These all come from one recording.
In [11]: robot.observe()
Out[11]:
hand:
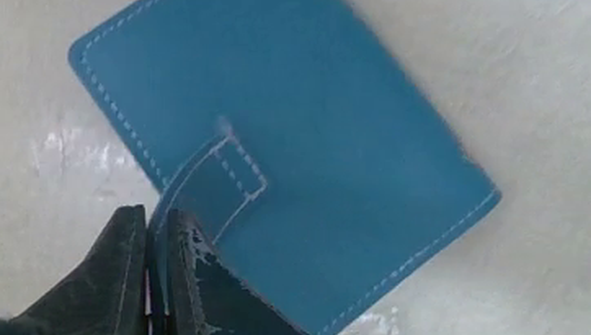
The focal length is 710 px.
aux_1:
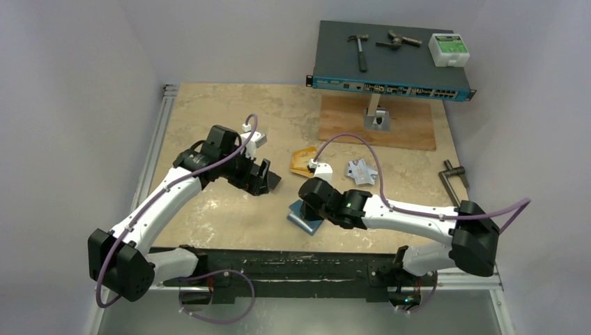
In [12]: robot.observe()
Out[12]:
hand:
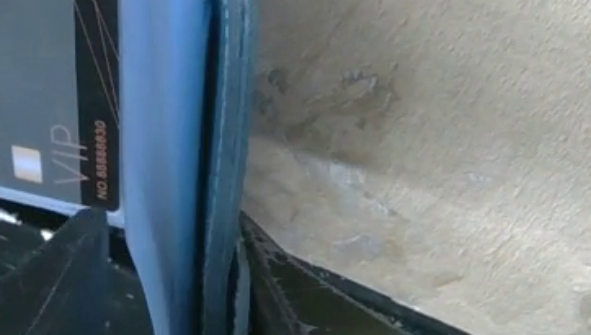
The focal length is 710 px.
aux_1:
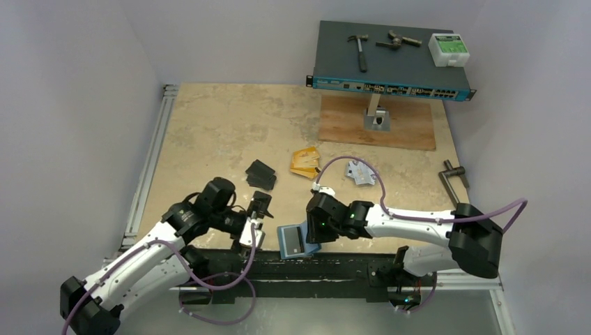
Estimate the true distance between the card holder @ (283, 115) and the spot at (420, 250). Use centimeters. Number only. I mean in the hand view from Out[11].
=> 5.3
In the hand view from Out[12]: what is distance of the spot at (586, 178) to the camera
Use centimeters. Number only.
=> 16.2
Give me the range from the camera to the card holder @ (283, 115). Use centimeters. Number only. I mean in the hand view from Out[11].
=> 19.7
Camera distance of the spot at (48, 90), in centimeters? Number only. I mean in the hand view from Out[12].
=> 16.9
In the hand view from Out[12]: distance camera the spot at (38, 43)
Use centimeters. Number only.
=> 16.2
